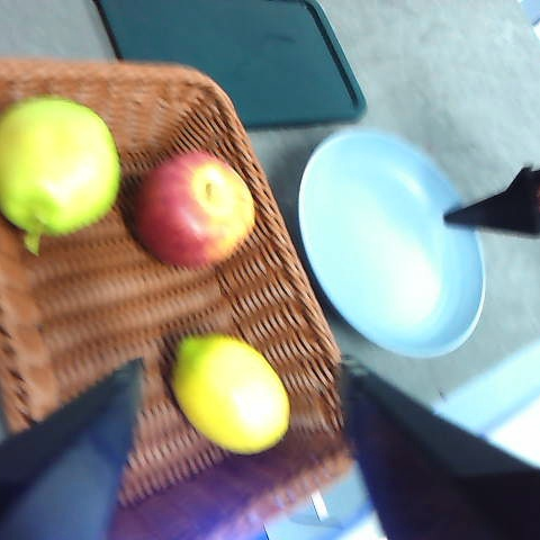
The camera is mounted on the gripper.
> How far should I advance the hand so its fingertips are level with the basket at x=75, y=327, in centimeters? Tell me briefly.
16.5cm in the pointing direction.
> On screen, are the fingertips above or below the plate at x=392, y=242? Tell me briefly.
The fingertips appear below the plate at x=392, y=242 in the image.
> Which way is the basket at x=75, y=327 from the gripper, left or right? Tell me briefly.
Left, I think.
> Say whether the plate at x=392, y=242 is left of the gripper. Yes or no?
No
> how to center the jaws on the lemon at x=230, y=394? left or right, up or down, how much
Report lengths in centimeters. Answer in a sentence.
Jog 0.6cm to the left and 9.3cm down.
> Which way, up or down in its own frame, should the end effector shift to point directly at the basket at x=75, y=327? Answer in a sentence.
You'd move down.
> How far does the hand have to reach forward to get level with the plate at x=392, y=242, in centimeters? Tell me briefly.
Approx. 36.6cm.
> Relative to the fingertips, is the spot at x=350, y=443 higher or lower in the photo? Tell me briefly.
The spot at x=350, y=443 is lower in the photo.
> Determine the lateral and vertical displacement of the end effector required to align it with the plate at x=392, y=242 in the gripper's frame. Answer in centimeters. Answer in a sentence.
Move the gripper 14.8cm to the right and 7.8cm down.
